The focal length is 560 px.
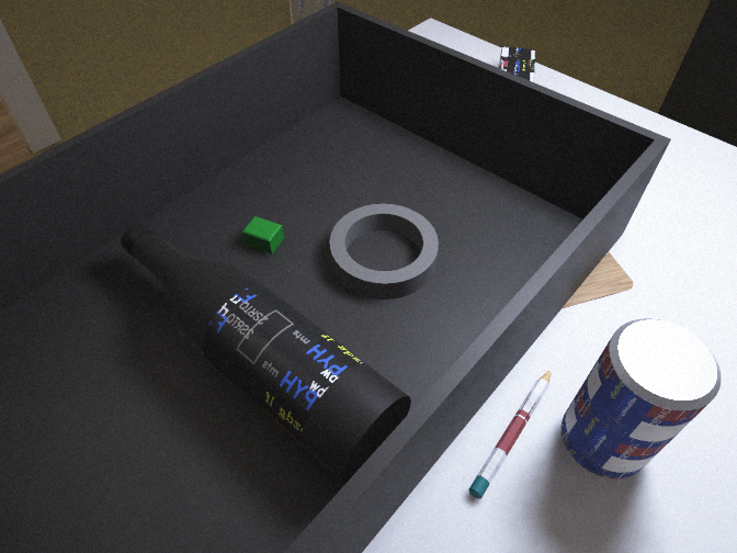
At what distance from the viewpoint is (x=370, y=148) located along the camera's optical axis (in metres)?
0.674

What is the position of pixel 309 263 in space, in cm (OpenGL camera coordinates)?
(-5.8, 1.3, -55.8)

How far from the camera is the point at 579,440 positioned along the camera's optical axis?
1.367ft

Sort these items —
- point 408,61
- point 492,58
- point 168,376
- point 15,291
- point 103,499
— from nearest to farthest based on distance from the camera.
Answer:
point 103,499 → point 168,376 → point 15,291 → point 408,61 → point 492,58

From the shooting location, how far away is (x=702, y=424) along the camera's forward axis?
45.7 centimetres

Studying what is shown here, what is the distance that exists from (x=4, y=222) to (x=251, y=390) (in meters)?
0.269

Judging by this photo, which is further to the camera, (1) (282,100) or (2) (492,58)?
(2) (492,58)

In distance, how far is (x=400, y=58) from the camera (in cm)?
63.6

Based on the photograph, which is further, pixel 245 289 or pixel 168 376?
pixel 168 376

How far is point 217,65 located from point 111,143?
5.39 inches

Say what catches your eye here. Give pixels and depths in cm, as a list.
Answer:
- block [263, 235]: 55.3 cm
- pencil [509, 437]: 43.8 cm
- can [638, 397]: 34.3 cm

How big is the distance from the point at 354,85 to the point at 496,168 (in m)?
0.215

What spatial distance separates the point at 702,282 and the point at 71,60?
2.672 metres

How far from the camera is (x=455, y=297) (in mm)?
533

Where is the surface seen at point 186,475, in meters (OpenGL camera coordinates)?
(-0.137, -0.151, -0.423)

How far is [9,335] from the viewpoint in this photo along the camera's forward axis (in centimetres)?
50.2

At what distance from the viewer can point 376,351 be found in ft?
1.622

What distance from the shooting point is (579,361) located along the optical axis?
493mm
